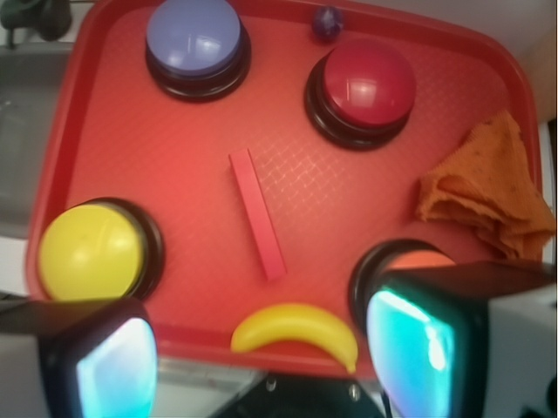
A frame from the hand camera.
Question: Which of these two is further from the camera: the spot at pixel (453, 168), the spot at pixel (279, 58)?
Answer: spot at pixel (279, 58)

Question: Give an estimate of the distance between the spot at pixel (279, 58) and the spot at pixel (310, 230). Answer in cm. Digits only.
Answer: 16.6

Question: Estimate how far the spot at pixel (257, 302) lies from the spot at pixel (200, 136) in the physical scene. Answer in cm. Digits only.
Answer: 15.5

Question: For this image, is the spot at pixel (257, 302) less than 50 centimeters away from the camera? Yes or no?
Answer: yes

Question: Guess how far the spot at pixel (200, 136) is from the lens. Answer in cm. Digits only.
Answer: 25.9

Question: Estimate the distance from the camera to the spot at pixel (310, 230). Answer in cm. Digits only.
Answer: 25.1

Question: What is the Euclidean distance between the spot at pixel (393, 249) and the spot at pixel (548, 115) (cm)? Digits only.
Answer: 22.6

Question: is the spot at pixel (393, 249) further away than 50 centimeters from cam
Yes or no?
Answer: no

